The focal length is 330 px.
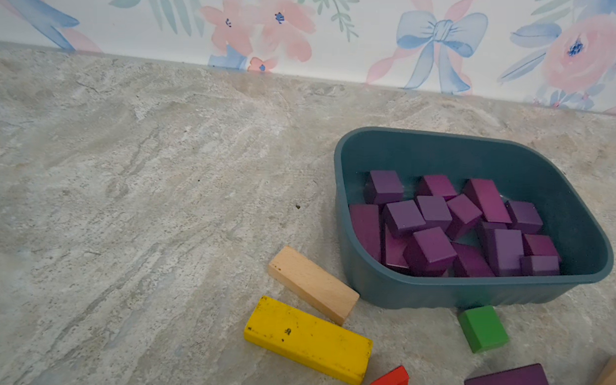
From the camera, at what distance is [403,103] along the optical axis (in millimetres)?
483

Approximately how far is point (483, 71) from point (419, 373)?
483 mm

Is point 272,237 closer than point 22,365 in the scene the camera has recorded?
No

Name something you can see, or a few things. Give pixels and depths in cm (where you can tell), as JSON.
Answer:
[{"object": "purple bricks", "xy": [434, 223]}, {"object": "green cube", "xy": [481, 327], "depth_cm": 24.9}]

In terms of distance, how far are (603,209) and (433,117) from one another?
251 millimetres

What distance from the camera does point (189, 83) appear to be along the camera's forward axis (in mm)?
443

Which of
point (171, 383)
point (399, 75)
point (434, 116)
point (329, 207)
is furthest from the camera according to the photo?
point (399, 75)

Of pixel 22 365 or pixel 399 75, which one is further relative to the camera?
pixel 399 75

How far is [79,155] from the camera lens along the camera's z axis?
347 mm

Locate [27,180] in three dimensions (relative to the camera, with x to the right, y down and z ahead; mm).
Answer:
(-233, -8, 323)

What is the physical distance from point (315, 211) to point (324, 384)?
0.490ft

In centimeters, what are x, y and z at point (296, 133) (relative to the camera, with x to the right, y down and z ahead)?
(-1.0, -6.4, 40.7)

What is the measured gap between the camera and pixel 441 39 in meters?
0.497

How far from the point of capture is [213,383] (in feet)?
0.742

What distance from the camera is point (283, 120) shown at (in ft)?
1.380

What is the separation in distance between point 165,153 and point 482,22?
18.33 inches

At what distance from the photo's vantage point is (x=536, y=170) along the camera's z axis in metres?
0.330

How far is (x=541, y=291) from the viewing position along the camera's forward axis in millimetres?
242
